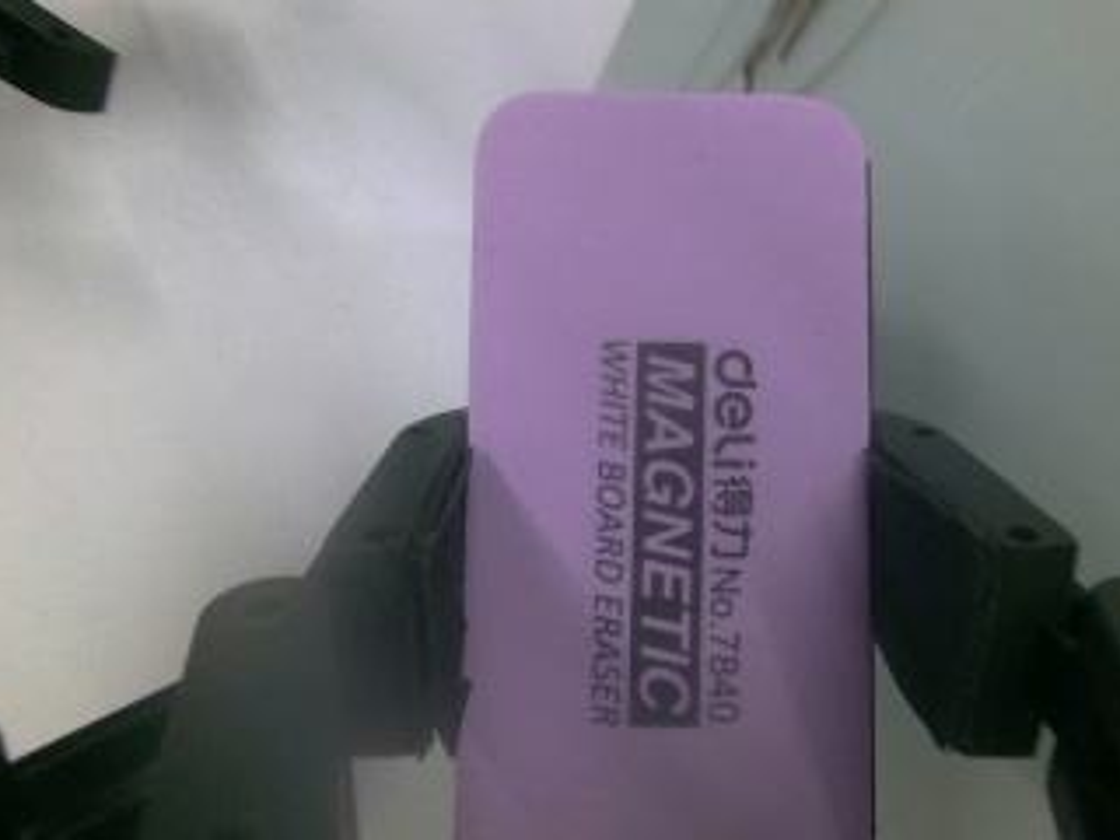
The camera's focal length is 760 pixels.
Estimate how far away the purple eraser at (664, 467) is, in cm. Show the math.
True size ≈ 4.1 cm
Edge pixels: (474, 467), (862, 467)
Size in the image = 862 − 474 = 388 px
Depth = focal length × true size / size in the image = 760 × 4.1 / 388 = 8.0 cm
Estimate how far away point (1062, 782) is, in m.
0.07
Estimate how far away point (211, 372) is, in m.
0.22
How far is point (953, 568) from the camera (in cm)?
7.0
